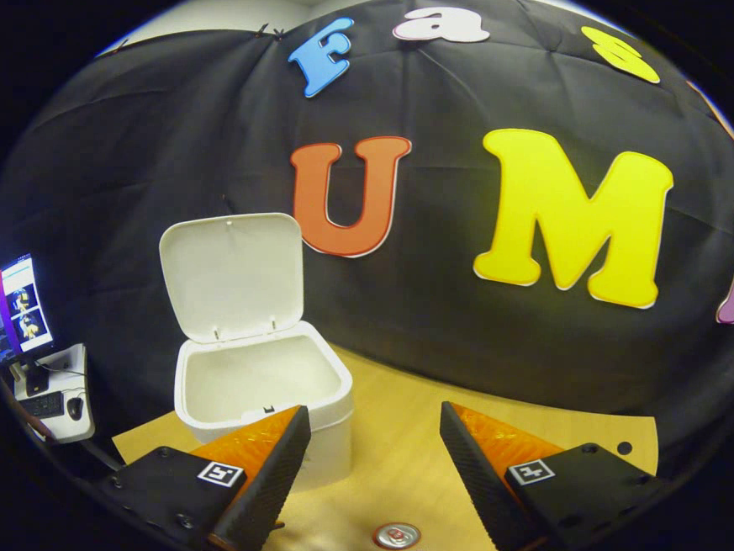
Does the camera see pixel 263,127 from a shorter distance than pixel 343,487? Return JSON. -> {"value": false}
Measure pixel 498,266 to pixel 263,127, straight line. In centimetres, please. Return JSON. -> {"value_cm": 75.6}
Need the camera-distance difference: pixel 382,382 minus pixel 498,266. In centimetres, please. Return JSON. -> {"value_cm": 17.8}
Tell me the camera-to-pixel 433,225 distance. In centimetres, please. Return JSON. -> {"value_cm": 47.0}
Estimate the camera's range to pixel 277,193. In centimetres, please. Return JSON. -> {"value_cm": 68.7}
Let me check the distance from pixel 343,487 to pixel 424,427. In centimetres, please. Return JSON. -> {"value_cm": 21.3}
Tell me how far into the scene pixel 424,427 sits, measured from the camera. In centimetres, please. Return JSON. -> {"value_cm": 45.1}
